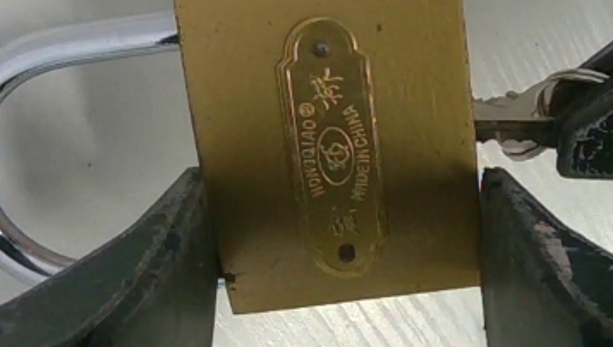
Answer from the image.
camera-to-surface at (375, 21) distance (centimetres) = 13
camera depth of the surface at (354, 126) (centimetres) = 13
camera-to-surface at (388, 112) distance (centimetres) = 13
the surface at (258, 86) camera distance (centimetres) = 13
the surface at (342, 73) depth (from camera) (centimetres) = 13
